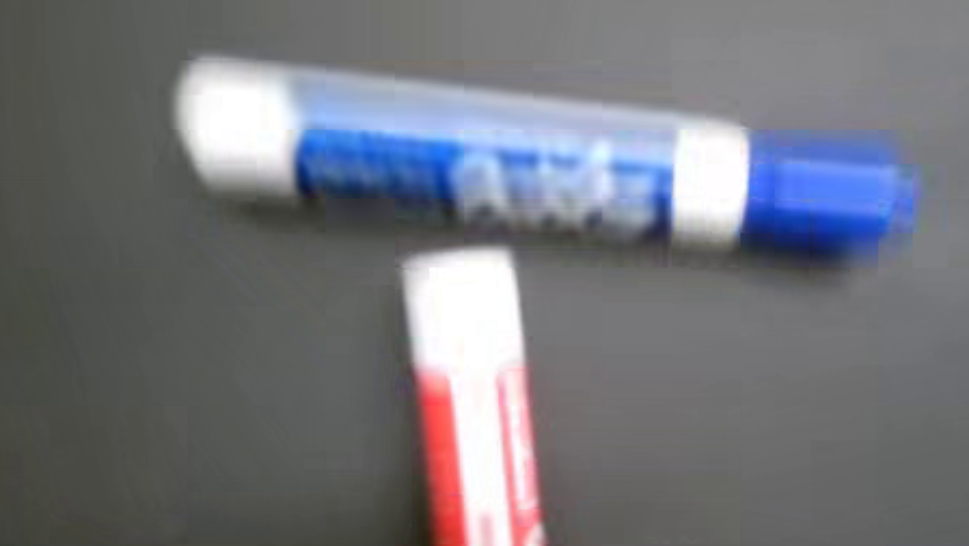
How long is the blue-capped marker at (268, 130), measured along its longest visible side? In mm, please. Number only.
129
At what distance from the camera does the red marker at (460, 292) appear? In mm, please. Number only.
118
